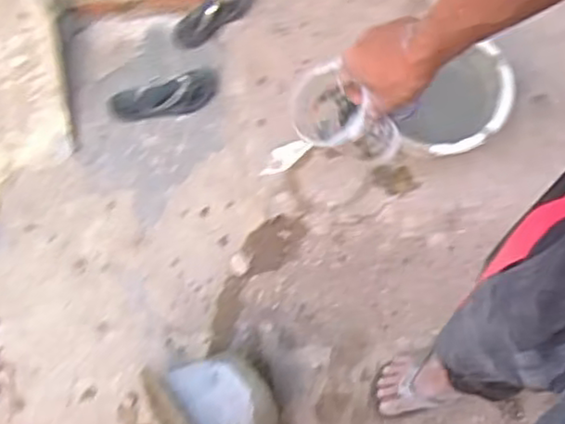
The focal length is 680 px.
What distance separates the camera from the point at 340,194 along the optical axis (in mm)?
1344

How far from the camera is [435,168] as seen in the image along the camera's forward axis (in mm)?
1340

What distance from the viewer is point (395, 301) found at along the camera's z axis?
1.297 meters

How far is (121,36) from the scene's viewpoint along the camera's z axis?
62.42 inches

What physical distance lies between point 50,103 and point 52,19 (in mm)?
181

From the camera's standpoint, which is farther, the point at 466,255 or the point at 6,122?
the point at 6,122

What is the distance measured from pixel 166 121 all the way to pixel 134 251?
0.293 m

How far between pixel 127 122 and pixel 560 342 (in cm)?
112.3

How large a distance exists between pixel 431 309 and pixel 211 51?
28.50 inches

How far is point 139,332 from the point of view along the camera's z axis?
52.78 inches

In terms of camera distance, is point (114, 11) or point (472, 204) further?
point (114, 11)

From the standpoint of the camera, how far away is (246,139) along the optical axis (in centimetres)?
142.8

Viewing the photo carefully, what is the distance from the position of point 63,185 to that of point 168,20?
45.3 cm

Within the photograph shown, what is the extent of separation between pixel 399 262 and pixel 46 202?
74.2 centimetres

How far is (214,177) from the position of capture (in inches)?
57.07

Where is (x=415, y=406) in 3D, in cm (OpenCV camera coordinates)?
(23.7, 34.8, 119.4)

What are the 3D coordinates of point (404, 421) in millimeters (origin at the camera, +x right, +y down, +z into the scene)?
(221, 378, 1206)

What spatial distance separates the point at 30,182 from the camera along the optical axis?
4.746 ft

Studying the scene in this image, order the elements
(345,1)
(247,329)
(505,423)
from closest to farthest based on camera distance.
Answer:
(505,423), (247,329), (345,1)

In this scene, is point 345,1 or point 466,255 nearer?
point 466,255

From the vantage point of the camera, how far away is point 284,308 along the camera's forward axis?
1309mm

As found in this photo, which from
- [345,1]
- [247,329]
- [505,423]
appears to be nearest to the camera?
[505,423]

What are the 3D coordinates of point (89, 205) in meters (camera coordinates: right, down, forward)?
(-0.405, -0.013, 1.435)
